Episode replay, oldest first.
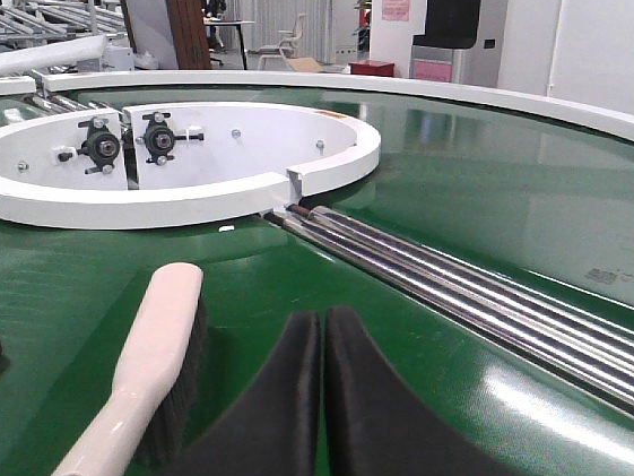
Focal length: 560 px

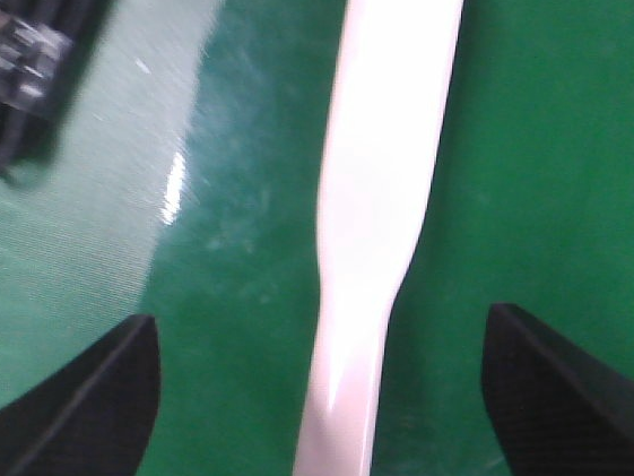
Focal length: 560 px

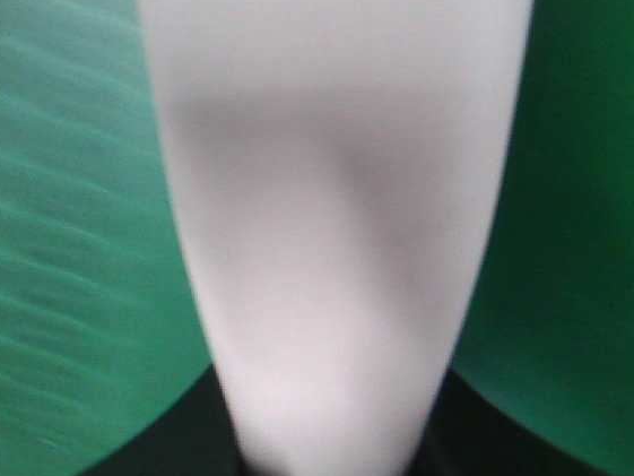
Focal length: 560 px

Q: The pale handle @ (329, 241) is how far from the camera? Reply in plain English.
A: From the look of it, the pale handle @ (329, 241) is 7.2 cm from the camera.
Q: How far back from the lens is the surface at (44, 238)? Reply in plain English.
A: The camera sees the surface at (44, 238) at a depth of 20.4 cm.
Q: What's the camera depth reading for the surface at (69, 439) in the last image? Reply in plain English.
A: The surface at (69, 439) in the last image sits 24.9 cm from the camera.
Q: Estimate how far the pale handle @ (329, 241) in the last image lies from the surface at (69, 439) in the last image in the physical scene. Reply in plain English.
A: Taking depth into account, the surface at (69, 439) in the last image and the pale handle @ (329, 241) in the last image are 22.6 cm apart.
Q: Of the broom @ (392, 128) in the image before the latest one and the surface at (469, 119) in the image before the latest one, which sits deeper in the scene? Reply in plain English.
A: Between the broom @ (392, 128) in the image before the latest one and the surface at (469, 119) in the image before the latest one, the object deeper in the scene is the surface at (469, 119) in the image before the latest one.
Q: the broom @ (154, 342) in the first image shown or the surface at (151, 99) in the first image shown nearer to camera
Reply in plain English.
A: Measured from the camera, the closer of the broom @ (154, 342) in the first image shown and the surface at (151, 99) in the first image shown is the broom @ (154, 342) in the first image shown.
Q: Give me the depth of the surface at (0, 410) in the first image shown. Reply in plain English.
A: The range from the camera to the surface at (0, 410) in the first image shown is 36.5 cm.
